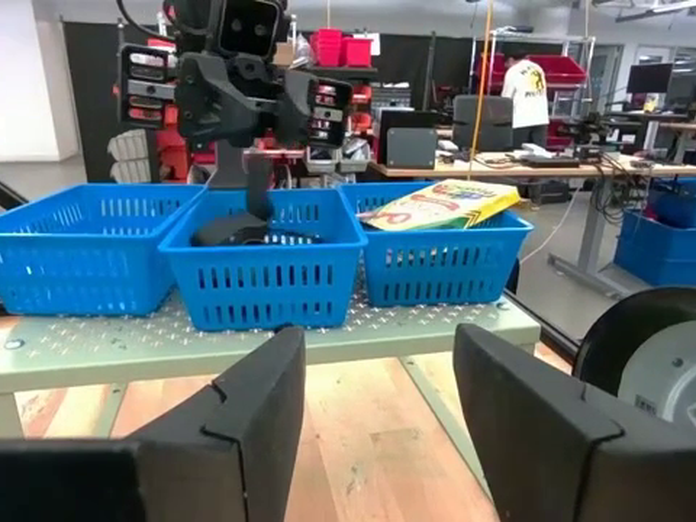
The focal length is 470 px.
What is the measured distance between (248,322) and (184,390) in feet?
0.790

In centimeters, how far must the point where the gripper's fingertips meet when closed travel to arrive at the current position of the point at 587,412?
5.2

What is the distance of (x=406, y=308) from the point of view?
31.0 centimetres

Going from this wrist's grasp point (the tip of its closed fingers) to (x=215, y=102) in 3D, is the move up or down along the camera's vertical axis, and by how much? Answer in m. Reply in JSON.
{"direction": "up", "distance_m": 0.128}

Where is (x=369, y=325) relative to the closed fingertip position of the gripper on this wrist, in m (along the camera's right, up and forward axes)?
(0.006, -0.021, 0.177)

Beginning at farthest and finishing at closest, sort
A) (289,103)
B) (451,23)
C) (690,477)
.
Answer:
(451,23) → (289,103) → (690,477)

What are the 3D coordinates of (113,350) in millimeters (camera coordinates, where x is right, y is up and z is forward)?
(-129, -49, 251)

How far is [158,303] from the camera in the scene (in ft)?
0.970

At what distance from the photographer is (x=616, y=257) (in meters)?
3.029

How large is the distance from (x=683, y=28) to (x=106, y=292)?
563.0 centimetres

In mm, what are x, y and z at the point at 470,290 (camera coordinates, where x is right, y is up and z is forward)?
(81, -20, 311)

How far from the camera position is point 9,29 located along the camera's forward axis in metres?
3.800

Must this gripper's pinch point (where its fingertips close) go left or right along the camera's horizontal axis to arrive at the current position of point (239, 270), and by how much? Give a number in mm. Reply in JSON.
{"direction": "left", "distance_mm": 66}

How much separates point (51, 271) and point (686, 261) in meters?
3.178

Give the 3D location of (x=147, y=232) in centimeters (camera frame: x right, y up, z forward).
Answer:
(-17.5, 2.5, 39.8)

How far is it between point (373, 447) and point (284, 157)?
1951mm

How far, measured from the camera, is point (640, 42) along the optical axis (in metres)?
4.404

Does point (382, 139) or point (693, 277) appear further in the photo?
point (693, 277)

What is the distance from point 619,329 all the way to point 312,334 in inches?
7.85

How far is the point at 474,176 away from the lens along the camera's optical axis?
2253 millimetres

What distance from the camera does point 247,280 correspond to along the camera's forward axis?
0.256 meters

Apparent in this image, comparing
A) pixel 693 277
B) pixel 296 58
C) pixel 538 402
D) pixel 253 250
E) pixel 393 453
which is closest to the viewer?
pixel 538 402

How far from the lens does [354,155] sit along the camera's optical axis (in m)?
2.161

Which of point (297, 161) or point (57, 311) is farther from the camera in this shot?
point (297, 161)

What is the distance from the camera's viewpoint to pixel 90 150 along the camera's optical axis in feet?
10.961

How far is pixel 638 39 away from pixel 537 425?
5507mm

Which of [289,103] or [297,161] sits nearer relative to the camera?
[289,103]
